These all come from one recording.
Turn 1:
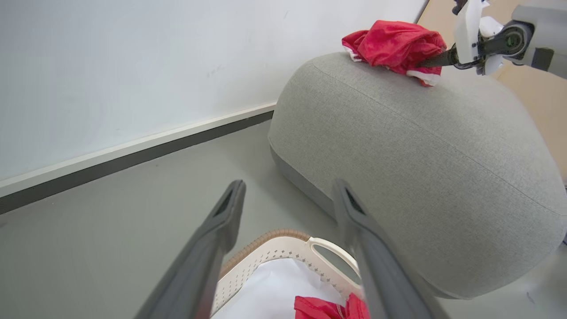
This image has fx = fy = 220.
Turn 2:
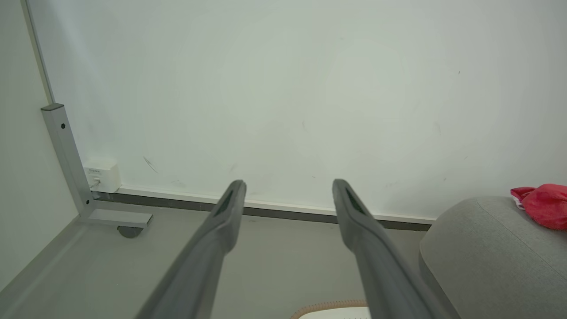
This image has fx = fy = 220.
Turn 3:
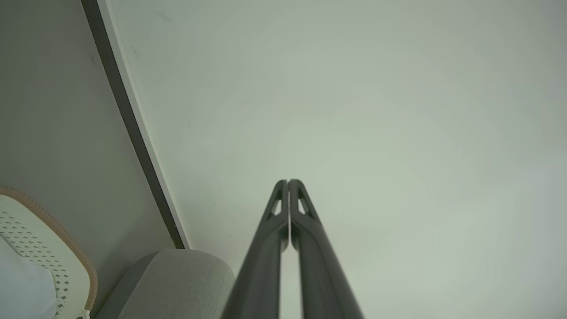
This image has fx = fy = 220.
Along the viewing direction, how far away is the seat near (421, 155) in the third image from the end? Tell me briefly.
34.5 centimeters or so.
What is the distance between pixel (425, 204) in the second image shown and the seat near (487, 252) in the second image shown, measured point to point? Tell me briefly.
Roughly 39.5 centimeters.
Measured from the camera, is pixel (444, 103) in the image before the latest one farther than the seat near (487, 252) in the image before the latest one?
yes
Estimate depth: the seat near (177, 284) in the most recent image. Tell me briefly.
Depth: 57.0 centimeters.
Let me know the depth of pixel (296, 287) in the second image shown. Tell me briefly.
Close to 60.9 centimeters.
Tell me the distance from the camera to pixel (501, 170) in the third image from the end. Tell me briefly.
30.9 centimeters, roughly.
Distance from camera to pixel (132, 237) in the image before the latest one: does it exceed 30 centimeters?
yes
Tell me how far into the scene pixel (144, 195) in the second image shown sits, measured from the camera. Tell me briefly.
72.9 centimeters or so.
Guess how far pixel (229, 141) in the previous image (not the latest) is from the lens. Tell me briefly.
Looks like 66.8 centimeters.
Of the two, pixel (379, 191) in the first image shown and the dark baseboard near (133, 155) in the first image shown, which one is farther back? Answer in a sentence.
The dark baseboard near (133, 155) in the first image shown is farther.
